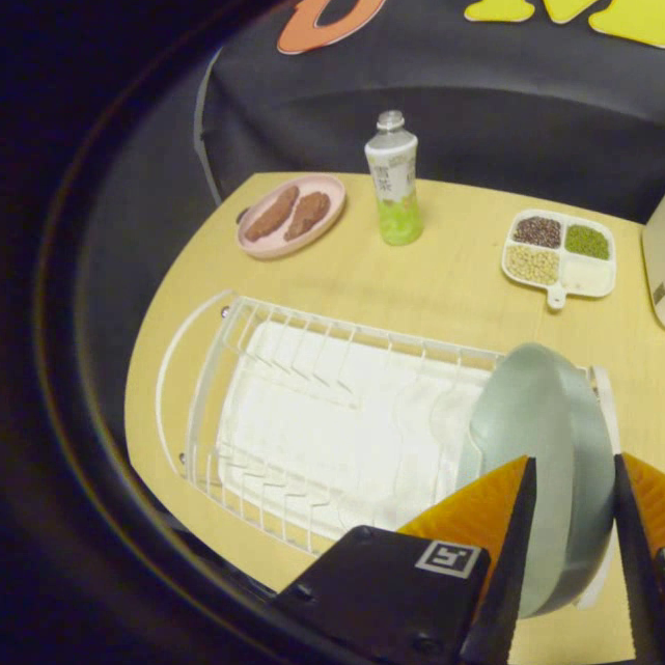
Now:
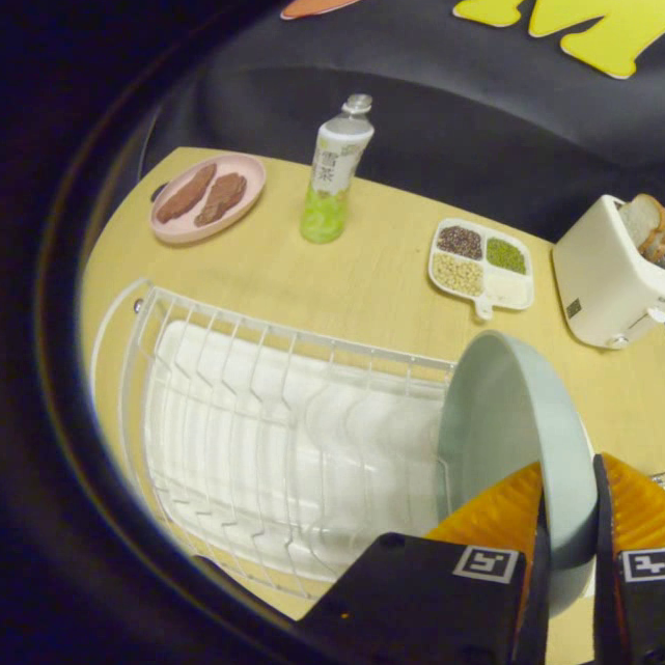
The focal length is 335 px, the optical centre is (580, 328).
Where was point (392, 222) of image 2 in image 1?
[473, 218]
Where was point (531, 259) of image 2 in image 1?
[615, 243]
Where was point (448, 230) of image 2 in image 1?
[526, 222]
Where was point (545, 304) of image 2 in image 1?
[629, 289]
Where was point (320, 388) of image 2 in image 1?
[384, 375]
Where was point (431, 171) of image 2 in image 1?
[507, 165]
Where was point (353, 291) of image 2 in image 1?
[428, 286]
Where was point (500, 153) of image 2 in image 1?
[572, 138]
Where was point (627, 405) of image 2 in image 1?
out of view
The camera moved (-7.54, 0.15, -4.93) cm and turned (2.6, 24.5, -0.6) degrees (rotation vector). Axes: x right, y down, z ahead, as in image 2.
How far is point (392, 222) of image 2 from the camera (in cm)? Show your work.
In image 1: (473, 218)
Lens distortion: too large to triangulate
Depth by eye ≈ 45.9 cm
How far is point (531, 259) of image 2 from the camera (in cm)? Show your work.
In image 1: (615, 243)
Lens distortion: too large to triangulate
Depth by eye ≈ 59.5 cm
